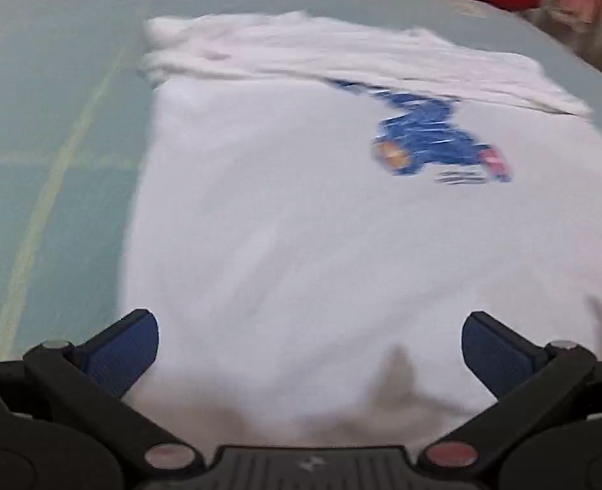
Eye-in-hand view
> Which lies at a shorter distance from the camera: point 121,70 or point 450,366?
point 450,366
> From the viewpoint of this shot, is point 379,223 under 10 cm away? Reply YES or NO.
NO
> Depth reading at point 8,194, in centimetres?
22.9
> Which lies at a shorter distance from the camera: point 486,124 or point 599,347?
point 599,347
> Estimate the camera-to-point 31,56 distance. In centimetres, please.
36.8
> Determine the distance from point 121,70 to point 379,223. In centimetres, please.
25.5
